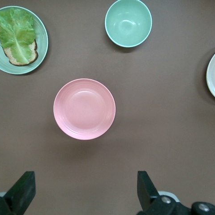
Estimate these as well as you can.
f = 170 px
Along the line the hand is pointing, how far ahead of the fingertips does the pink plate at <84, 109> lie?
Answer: 41.3 centimeters
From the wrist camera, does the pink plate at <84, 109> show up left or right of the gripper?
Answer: left
